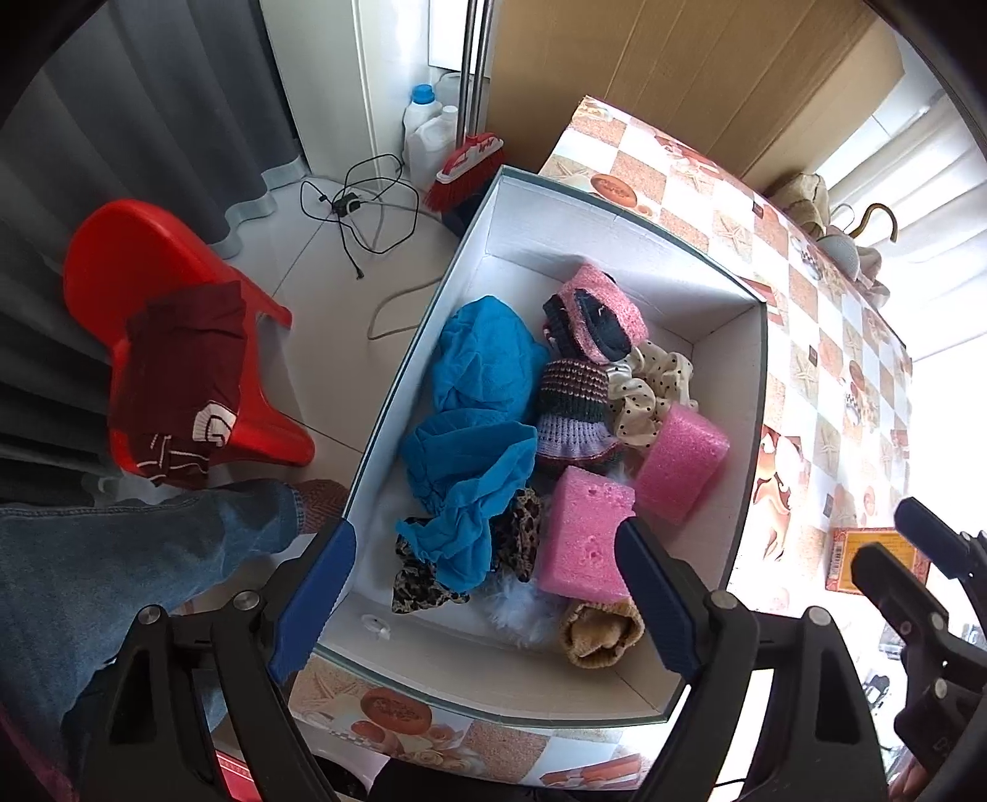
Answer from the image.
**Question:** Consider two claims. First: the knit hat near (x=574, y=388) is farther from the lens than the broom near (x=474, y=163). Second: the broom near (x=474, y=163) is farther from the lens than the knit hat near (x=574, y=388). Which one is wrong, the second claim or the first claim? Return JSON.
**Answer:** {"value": "the first claim"}

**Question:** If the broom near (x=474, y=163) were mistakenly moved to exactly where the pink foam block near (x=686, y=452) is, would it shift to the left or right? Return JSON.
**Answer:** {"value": "right"}

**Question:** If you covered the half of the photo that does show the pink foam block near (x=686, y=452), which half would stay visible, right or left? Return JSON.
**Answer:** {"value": "left"}

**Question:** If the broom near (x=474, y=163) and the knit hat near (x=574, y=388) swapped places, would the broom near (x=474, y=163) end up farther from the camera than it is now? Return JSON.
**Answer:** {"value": "no"}

